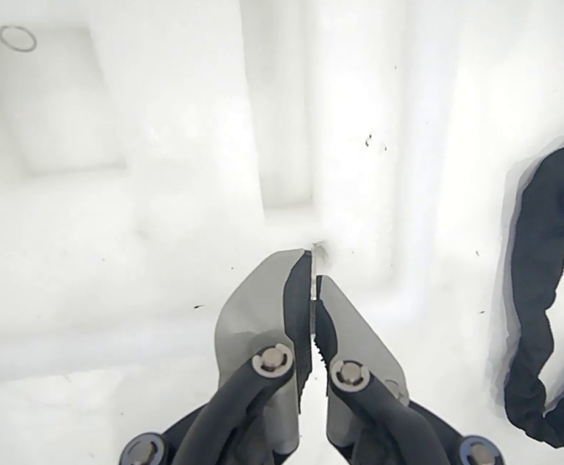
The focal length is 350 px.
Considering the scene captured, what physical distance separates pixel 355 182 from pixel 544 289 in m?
0.150

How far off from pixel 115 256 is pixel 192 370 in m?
0.104

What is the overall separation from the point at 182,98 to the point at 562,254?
0.697ft

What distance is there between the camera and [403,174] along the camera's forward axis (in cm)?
14.0

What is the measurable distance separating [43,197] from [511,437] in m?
0.381

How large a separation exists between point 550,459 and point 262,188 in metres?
0.407

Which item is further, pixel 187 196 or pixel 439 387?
pixel 439 387

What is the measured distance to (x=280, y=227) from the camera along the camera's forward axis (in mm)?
145

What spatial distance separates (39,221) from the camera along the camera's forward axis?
134 mm

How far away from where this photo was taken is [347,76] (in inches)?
4.97

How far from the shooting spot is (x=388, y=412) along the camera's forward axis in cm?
7.2

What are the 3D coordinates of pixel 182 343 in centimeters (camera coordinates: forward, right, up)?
(15.5, -4.5, -5.0)

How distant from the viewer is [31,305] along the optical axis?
14.4cm

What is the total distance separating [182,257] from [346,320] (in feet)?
0.241

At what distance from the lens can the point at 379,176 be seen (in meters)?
0.140

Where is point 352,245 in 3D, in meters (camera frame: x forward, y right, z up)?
(0.150, 0.031, -0.005)

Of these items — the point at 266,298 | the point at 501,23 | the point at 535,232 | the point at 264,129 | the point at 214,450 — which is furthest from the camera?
the point at 535,232

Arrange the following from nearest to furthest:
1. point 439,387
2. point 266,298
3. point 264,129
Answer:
1. point 266,298
2. point 264,129
3. point 439,387

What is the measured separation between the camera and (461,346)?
0.225 meters

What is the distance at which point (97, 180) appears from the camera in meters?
0.132

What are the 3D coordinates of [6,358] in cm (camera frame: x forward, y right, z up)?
(15.0, -12.0, -5.4)

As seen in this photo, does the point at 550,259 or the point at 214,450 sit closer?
the point at 214,450

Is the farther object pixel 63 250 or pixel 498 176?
pixel 498 176
